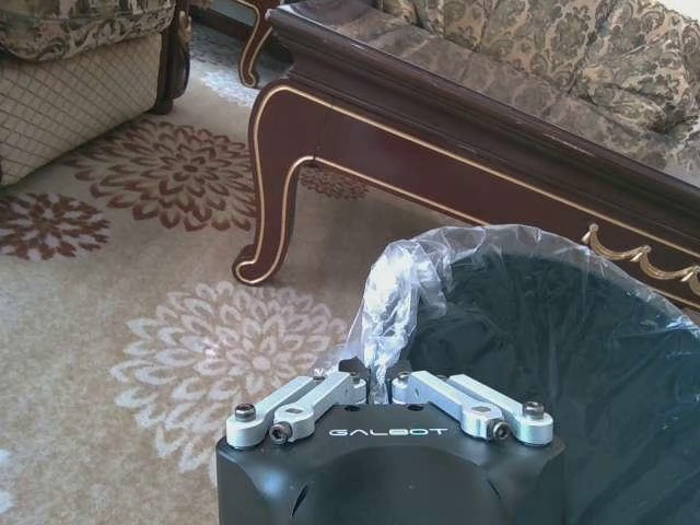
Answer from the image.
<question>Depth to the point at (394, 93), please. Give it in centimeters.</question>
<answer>62.8</answer>
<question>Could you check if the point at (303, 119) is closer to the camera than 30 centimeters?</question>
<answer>nope</answer>
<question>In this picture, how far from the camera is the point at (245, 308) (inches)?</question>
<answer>32.4</answer>
